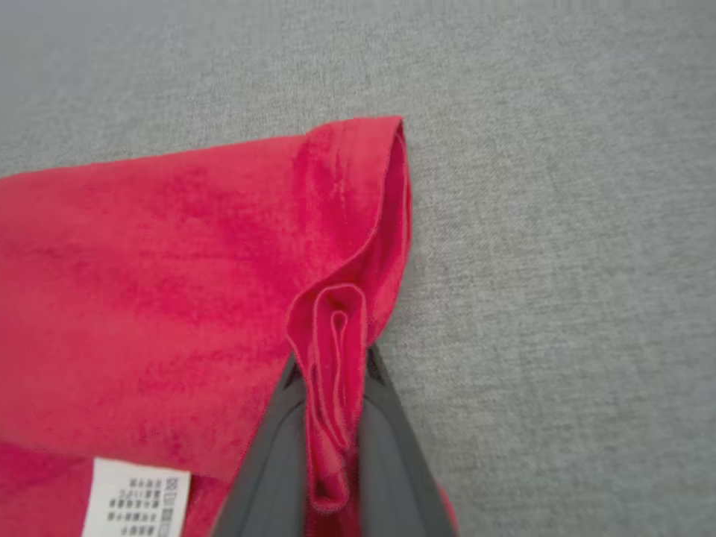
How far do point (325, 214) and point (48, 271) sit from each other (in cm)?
8.8

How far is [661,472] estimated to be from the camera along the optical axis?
3.14 inches

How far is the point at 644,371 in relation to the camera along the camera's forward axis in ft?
0.294

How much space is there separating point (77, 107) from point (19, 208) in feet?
0.256

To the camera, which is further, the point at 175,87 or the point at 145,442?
the point at 175,87

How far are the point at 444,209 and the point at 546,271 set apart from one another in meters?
0.033

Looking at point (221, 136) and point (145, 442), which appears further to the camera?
point (221, 136)

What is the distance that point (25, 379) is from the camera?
0.090 meters

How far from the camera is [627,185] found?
11.3 centimetres

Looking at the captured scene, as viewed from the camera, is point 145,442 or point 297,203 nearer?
point 145,442

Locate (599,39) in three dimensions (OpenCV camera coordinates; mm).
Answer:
(90, -85, 147)

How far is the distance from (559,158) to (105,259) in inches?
5.59

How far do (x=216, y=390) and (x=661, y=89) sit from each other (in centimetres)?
17.0

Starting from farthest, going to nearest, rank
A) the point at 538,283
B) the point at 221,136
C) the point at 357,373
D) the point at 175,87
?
the point at 175,87, the point at 221,136, the point at 538,283, the point at 357,373

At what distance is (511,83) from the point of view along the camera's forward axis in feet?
0.456

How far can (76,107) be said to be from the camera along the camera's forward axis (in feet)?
0.550

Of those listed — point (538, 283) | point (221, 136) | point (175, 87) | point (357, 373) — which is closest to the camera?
point (357, 373)

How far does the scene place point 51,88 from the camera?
0.601ft

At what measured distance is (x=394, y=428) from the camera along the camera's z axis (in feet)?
0.213

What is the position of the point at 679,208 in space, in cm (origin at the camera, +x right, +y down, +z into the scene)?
(9.0, -1.7, 10.9)

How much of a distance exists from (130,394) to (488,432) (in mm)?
89

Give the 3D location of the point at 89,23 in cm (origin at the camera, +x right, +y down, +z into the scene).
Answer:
(-17.0, -15.6, 22.7)

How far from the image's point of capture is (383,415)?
0.222 ft
